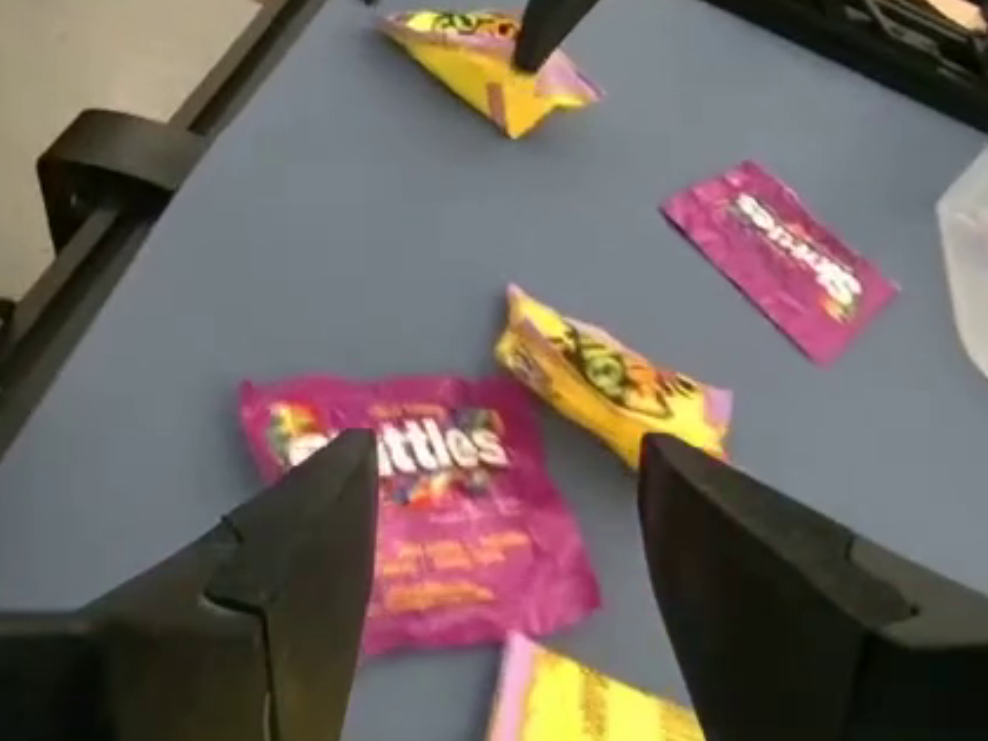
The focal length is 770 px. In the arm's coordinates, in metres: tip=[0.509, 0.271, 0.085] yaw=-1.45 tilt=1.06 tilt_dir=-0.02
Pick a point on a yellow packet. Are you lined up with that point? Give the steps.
Yellow packet: at (563, 709)
Spot straight below the gripper: (408, 627)
Offset right in the picture ~ 0.036 m
Offset up in the picture ~ -0.014 m
Picture right, in the arm's axes = (cos(yaw), sin(yaw)) = (cos(-1.45), sin(-1.45)) = (0.121, -0.993)
Picture up, in the arm's axes = (-sin(yaw), cos(yaw)) = (0.993, 0.121)
Move = offset right * picture right + offset up * picture up = 0.036 * (0.121, -0.993) + (-0.014) * (0.993, 0.121) = (-0.010, -0.037) m
Target = tip + move = (0.509, 0.271) + (-0.010, -0.037) = (0.499, 0.234) m
Distance to move = sqrt((-0.010)**2 + (-0.037)**2) = 0.038 m
Lined up (within 0.02 m)? 0.038 >= 0.02, so no
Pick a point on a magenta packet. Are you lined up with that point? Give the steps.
Magenta packet: at (483, 575)
Spot straight below the gripper: (408, 627)
Offset right in the picture ~ 0.018 m
Offset up in the picture ~ 0.014 m
Picture right, in the arm's axes = (cos(yaw), sin(yaw)) = (cos(-1.45), sin(-1.45)) = (0.121, -0.993)
Picture up, in the arm's axes = (-sin(yaw), cos(yaw)) = (0.993, 0.121)
Move = offset right * picture right + offset up * picture up = 0.018 * (0.121, -0.993) + 0.014 * (0.993, 0.121) = (0.016, -0.016) m
Target = tip + move = (0.509, 0.271) + (0.016, -0.016) = (0.525, 0.255) m
Distance to move = sqrt(0.016**2 + (-0.016)**2) = 0.023 m
Lined up (within 0.02 m)? 0.023 >= 0.02, so no
